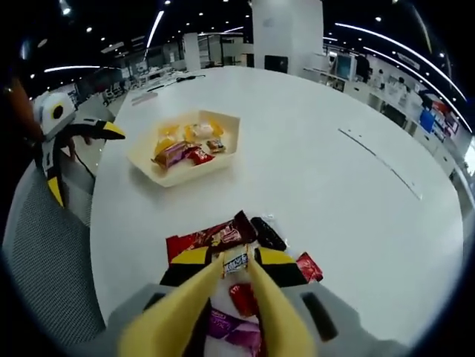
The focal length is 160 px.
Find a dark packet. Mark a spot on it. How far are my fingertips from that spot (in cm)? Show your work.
Where the fingertips would meet: at (248, 244), depth ≈ 12.8 cm
Dark packet: at (268, 233), depth ≈ 15.5 cm
Forward = object depth - fingertip depth = 15.5 - 12.8 = 2.7 cm
Right of the fingertips ≈ 2.4 cm
Down from the fingertips ≈ 0.0 cm
Distance = sqrt(forward^2 + right^2 + down^2) = sqrt(2.7^2 + 2.4^2 + 0.0^2) = 3.6 cm
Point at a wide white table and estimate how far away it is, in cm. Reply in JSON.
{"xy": [335, 185], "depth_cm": 20.7}
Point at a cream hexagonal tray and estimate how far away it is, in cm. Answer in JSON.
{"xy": [226, 145], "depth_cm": 27.1}
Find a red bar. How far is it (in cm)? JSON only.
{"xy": [202, 241], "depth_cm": 15.0}
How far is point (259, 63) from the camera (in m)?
2.530
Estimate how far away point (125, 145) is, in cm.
32.8
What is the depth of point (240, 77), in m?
0.803
